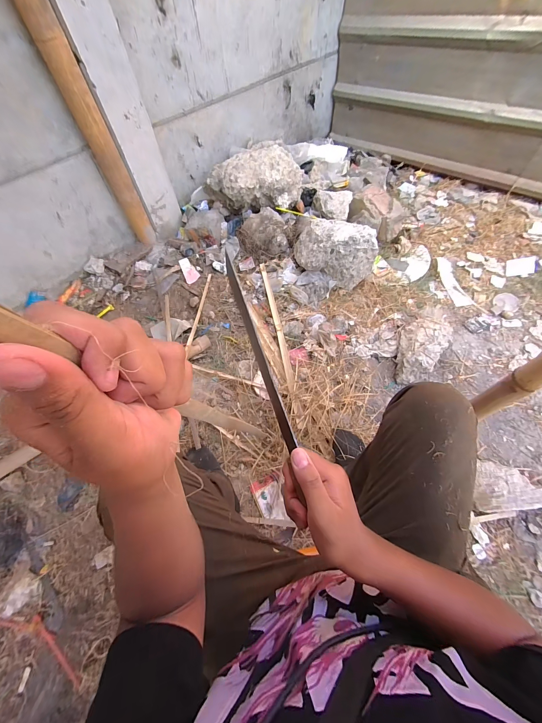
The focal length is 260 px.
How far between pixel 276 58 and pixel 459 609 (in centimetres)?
202.2

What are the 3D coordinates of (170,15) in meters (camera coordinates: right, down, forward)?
(-0.366, -1.263, 0.957)

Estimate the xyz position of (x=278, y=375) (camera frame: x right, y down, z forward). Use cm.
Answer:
(2.7, 5.3, 97.2)

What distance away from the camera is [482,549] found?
2.255ft

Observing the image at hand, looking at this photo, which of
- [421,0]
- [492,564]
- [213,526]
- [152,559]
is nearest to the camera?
[152,559]

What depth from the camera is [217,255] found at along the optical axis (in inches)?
51.65

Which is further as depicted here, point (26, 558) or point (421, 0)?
point (421, 0)

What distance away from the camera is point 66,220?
3.646ft

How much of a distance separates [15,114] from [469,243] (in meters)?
1.843

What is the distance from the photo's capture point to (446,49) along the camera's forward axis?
3.943ft

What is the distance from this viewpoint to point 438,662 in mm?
210

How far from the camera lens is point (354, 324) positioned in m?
1.098

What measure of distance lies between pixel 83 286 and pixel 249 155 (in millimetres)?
993

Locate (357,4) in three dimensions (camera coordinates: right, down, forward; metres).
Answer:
(0.423, -1.738, 1.277)

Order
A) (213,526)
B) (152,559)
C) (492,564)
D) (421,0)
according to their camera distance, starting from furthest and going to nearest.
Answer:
(421,0) → (492,564) → (213,526) → (152,559)

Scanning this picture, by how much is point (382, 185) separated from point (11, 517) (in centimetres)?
207.2

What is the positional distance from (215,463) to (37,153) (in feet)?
4.101

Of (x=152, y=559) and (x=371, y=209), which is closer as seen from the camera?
(x=152, y=559)

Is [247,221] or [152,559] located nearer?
[152,559]

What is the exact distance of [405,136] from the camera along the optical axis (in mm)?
1545

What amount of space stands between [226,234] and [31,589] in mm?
1478

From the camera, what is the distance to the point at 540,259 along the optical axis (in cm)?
116.8

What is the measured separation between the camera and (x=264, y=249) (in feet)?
4.084
